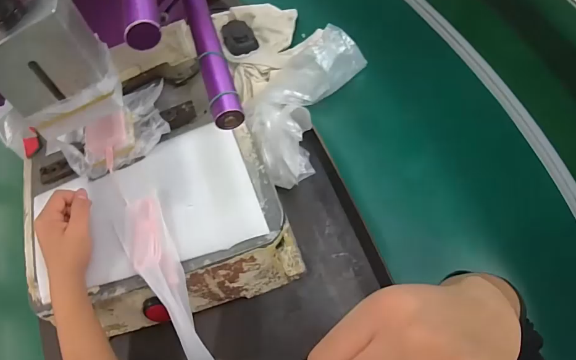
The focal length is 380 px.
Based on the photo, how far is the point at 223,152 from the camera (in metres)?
0.510

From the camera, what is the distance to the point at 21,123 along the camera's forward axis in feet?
1.315

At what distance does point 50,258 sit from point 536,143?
0.707 metres

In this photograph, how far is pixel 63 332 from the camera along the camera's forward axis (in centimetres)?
38.3

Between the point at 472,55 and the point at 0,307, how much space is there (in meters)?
2.589

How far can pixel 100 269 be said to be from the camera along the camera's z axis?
45.7cm

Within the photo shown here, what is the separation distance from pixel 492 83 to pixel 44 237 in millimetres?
698

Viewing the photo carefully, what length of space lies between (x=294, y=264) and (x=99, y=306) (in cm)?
27.4

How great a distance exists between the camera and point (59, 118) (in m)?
0.413

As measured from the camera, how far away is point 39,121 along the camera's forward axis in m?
0.403

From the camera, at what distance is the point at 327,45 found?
0.527 metres

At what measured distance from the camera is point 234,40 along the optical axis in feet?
2.015

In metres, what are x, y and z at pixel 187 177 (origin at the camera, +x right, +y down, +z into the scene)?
(-0.133, -0.003, 0.493)

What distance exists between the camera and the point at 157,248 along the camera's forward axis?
0.441m

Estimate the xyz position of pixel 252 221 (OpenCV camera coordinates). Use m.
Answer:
(-0.044, 0.051, 0.469)

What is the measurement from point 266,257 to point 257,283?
0.165 feet

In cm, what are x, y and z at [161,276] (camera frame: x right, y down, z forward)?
(-14.6, 11.5, 42.2)

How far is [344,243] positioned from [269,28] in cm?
38.8
